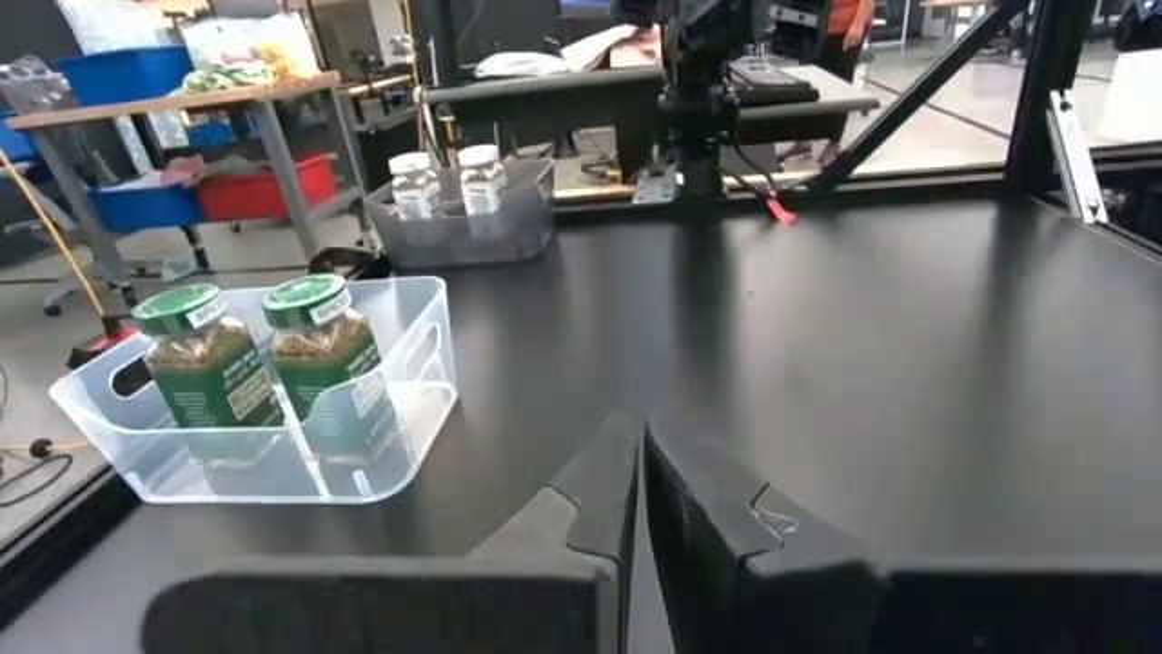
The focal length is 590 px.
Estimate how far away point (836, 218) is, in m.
0.637
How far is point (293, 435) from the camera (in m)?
0.302
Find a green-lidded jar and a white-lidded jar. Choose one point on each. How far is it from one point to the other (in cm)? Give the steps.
Green-lidded jar: at (324, 351), depth ≈ 31.6 cm
White-lidded jar: at (413, 171), depth ≈ 66.9 cm
Gap in the image plane ≈ 20.1 cm
Depth gap = 66.9 - 31.6 = 35.3 cm
Distance = sqrt(gap in the image plane^2 + depth gap^2) = sqrt(20.1^2 + 35.3^2) = 40.6 cm
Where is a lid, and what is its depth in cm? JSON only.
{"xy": [187, 307], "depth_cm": 32.0}
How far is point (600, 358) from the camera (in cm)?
44.0
